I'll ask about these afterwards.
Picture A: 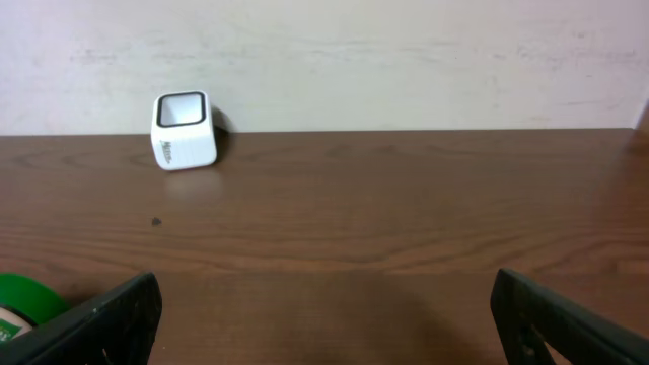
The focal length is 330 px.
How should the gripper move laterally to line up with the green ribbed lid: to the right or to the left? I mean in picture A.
left
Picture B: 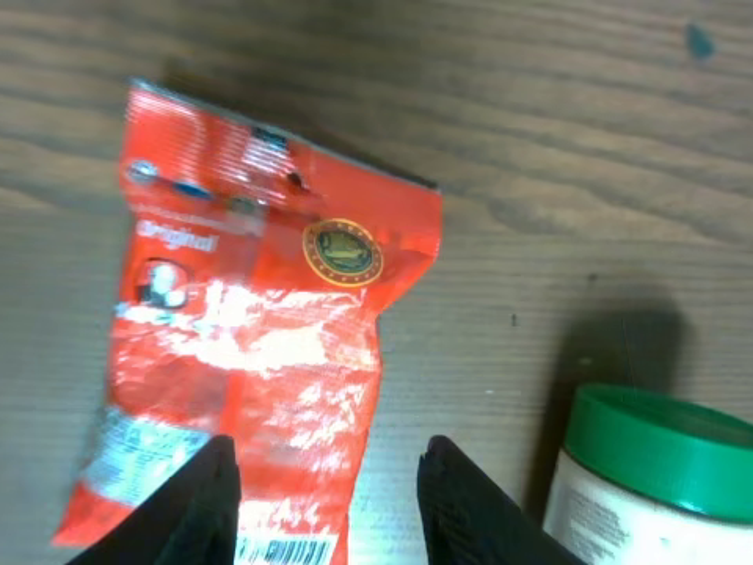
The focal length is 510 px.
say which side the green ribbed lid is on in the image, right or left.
right
